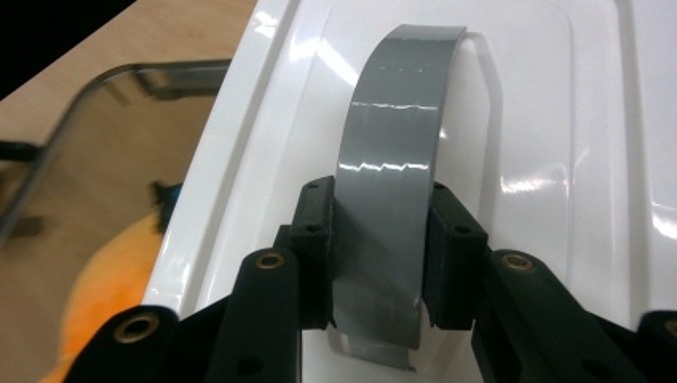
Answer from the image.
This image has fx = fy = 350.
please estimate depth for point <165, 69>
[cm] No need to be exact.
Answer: 25 centimetres
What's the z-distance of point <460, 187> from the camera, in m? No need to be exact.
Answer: 0.13 metres
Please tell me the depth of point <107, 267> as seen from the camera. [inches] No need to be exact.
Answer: 8 inches
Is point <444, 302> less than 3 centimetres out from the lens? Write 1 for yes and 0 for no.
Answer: 0
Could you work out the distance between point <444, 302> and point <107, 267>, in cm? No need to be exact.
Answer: 21 centimetres
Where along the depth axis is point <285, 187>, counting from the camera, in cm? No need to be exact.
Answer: 14 centimetres
